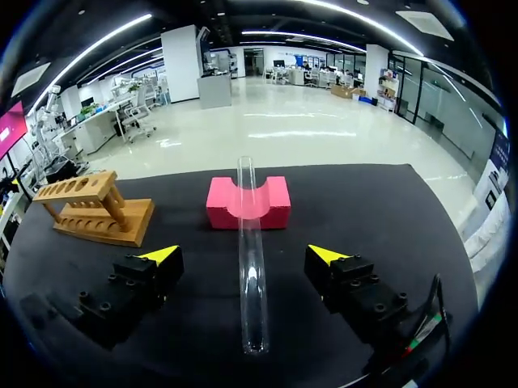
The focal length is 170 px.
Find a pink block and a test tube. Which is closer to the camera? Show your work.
Pink block: at (272, 208), depth ≈ 15.7 cm
Test tube: at (252, 278), depth ≈ 13.4 cm
Depths: 13.4 < 15.7
Closer to the camera: test tube
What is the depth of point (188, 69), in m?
3.655
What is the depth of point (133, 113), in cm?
233.0
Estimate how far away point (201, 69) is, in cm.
386.0
